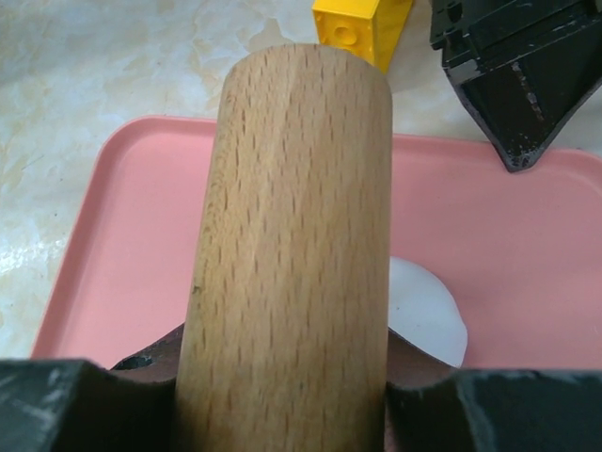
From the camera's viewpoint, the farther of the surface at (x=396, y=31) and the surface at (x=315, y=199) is the surface at (x=396, y=31).
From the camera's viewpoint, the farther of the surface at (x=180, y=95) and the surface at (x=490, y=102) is the surface at (x=180, y=95).
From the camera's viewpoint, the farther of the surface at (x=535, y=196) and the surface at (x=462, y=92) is the surface at (x=535, y=196).
